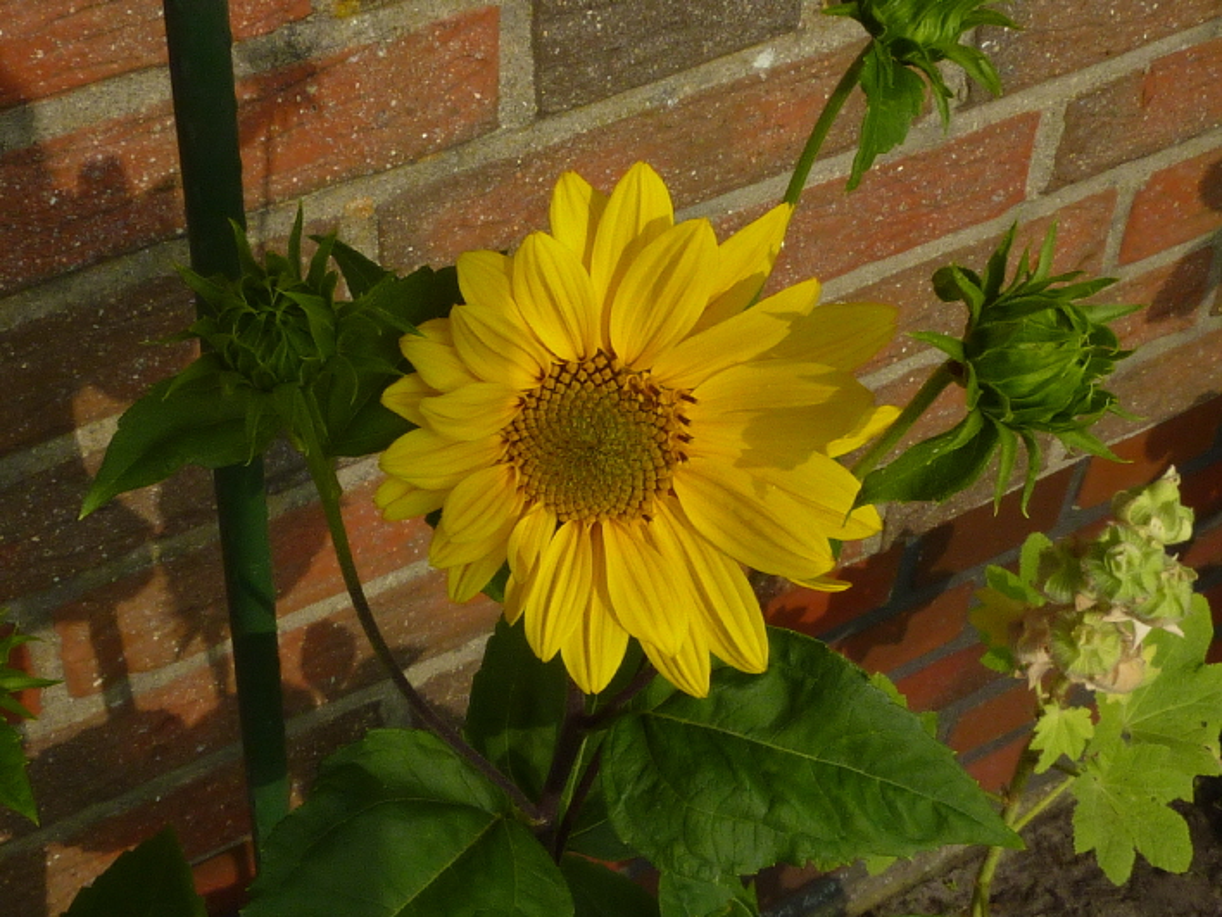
Q1. How long is it, the red brick at x=601, y=156 in millimeters? No need to be exact.
A1. 219 mm

Q2. I want to know how far the sunflower is from the camera. (Unit: millimeters) No need to be exact.
A2. 738 mm

Q3. Need the yellow sunflower petal at x=734, y=337's length. (Unit: millimeters) No need to be exact.
A3. 60 mm

Q4. Which lies at the greater depth: the plant stem at x=378, y=641 or the red brick at x=601, y=156?
A4. the red brick

Q5. Find the true width of the sunflower center disc. (Unit: millimeters) No need to be exact.
A5. 60 mm

Q6. Distance, the green leaf at x=786, y=771 to the sunflower center disc at x=596, y=441 in millimeters? No need to be exact.
A6. 152 mm

Q7. Tell me how wide the green leaf at x=786, y=771 is. (Unit: millimeters) No need to be exact.
A7. 85 mm

Q8. I'm curious how wide the sunflower is. (Unit: millimeters) No need to be exact.
A8. 171 mm

